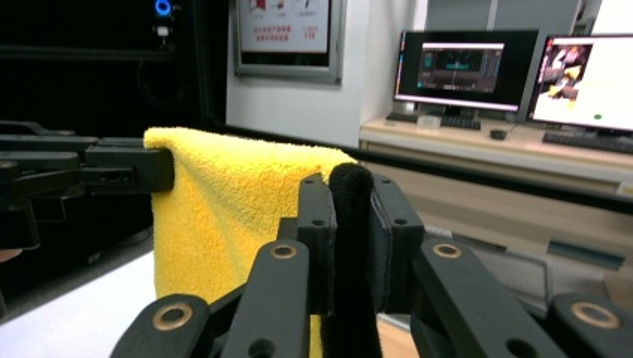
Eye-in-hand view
Would you say the spot at pixel x=626, y=139 lies more than 200 cm from where the camera is? Yes or no?

No

Tell me which of the spot at pixel x=284, y=137 and the spot at pixel x=27, y=142 is more distant from the lens.

The spot at pixel x=284, y=137

Please tell me the depth of the spot at pixel x=502, y=254 as seen from the camera. Measure in cm.

181 cm

distance from the spot at pixel x=474, y=223 to the spot at pixel x=611, y=333 (cm)?

147 cm

How far is the spot at pixel x=626, y=139 away from the spot at pixel x=27, y=142 (cm)?

175 cm

Is the spot at pixel x=611, y=333 nearer to the camera than the spot at pixel x=474, y=223, or the other way round?

The spot at pixel x=611, y=333

